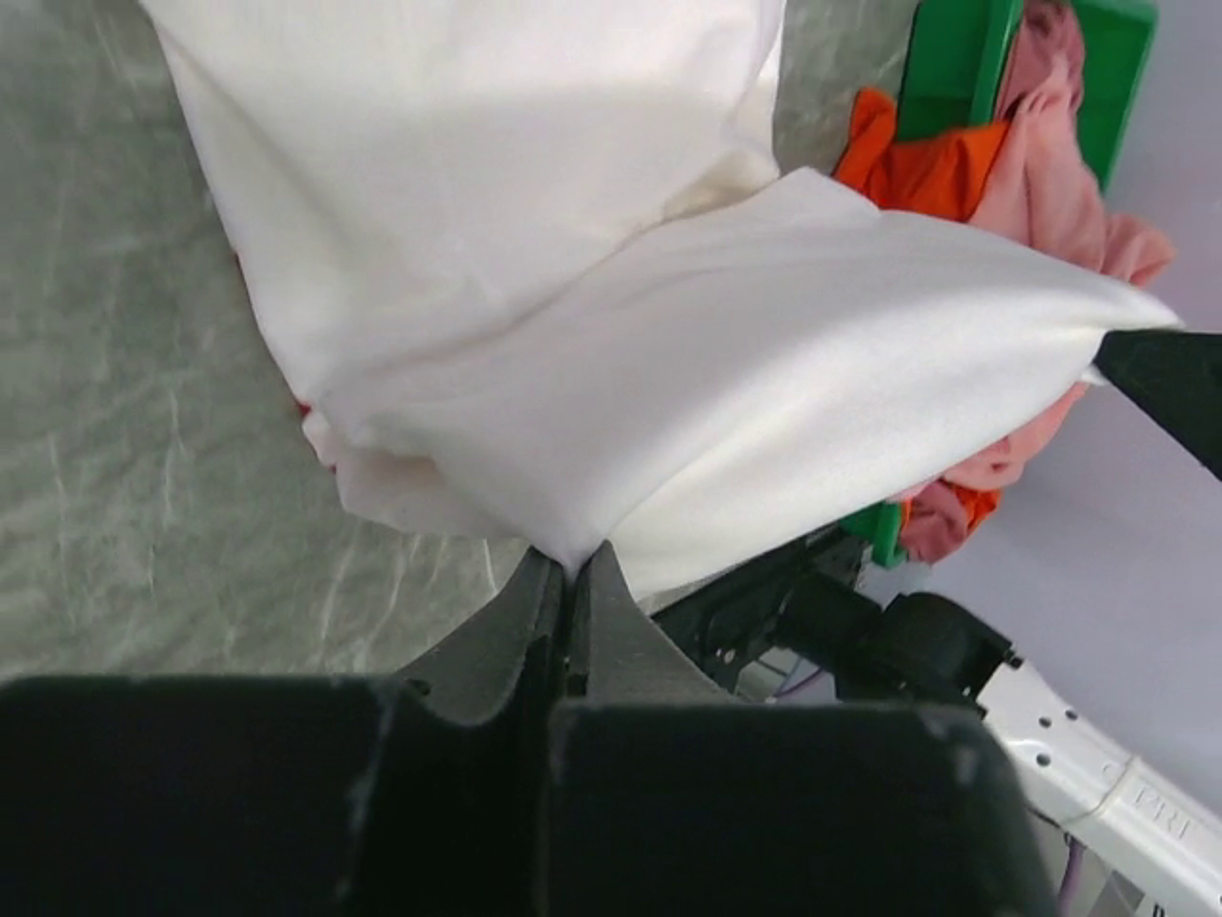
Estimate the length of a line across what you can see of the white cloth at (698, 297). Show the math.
Real span ~ 29.6 cm
Opposite edges: (252, 297), (1148, 297)
Span in pixels = 1148 - 252 = 896 px
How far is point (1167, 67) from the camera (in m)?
0.536
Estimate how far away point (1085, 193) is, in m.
0.423
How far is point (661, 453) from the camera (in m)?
0.155
